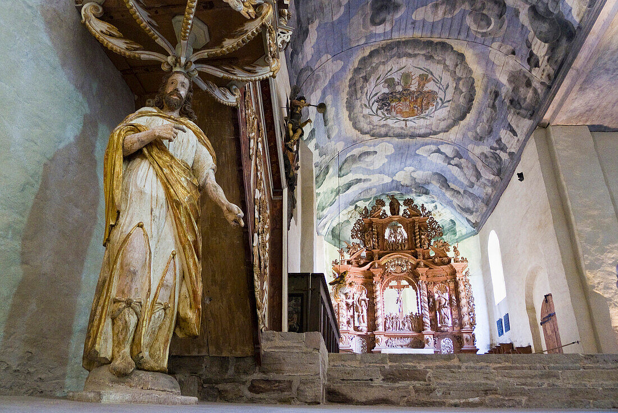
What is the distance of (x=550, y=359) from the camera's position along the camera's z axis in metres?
4.62

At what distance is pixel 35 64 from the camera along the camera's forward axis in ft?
7.88

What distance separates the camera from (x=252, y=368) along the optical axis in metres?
3.43

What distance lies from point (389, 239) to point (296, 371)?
12.6m

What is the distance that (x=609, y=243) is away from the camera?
8.28 metres

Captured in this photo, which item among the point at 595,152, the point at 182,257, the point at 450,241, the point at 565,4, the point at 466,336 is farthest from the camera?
the point at 450,241

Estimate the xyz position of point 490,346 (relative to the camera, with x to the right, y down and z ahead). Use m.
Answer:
(5.43, 4.18, 14.32)

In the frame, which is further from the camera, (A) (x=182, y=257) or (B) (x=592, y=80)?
(B) (x=592, y=80)

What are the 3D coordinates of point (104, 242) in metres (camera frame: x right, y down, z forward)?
(-0.91, 0.16, 2.13)

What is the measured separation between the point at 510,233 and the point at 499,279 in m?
2.55

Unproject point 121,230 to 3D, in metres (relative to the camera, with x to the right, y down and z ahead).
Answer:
(-0.83, 0.11, 2.11)

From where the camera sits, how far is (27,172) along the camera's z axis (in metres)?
2.29

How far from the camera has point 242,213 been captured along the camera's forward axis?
241 centimetres

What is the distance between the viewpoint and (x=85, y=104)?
2.78 metres

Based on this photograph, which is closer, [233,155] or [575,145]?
[233,155]

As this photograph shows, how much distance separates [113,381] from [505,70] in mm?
9816

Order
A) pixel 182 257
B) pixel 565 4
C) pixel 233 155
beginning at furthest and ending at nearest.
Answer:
pixel 565 4 → pixel 233 155 → pixel 182 257

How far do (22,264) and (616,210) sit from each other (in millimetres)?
9256

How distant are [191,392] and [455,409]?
5.85 feet

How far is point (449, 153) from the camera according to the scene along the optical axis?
13.5 metres

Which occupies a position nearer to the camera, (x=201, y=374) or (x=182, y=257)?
(x=182, y=257)

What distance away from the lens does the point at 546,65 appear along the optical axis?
28.7 ft

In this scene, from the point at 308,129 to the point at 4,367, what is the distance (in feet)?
29.5
